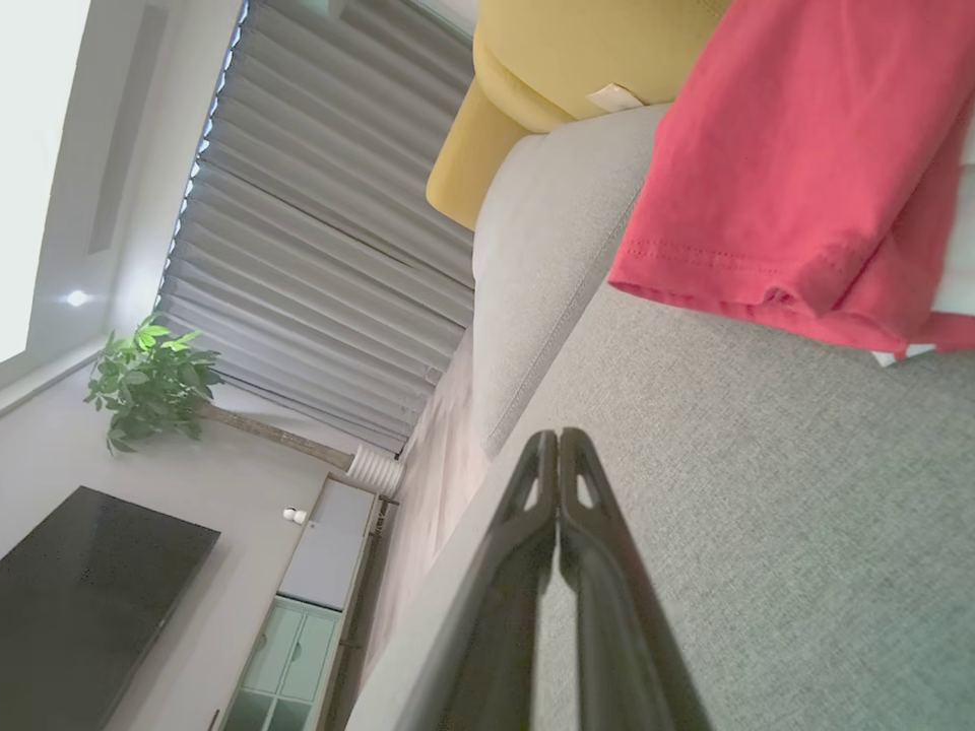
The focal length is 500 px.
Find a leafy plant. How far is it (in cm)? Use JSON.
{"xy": [152, 374], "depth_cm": 298.1}
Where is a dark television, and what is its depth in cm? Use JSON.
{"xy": [26, 661], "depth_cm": 180.8}
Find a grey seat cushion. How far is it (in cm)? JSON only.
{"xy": [555, 277], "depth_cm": 67.5}
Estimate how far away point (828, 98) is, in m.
0.153
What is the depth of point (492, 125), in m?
2.546
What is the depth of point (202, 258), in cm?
353.5
